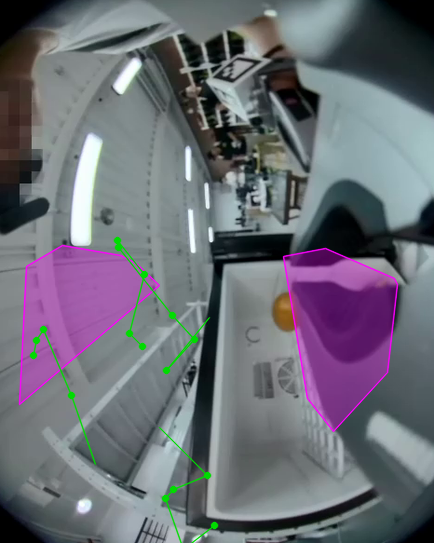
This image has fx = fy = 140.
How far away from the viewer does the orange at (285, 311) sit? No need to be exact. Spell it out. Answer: twenty-four centimetres
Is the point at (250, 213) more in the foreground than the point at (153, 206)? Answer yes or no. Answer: no
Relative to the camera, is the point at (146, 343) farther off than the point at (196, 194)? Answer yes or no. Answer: no
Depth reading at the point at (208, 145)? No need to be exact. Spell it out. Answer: four hundred eleven centimetres
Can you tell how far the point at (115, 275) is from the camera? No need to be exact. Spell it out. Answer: one hundred seventy-three centimetres
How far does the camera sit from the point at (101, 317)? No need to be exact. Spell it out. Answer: one hundred forty-one centimetres
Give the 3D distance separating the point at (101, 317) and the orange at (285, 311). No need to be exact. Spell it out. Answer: two hundred one centimetres
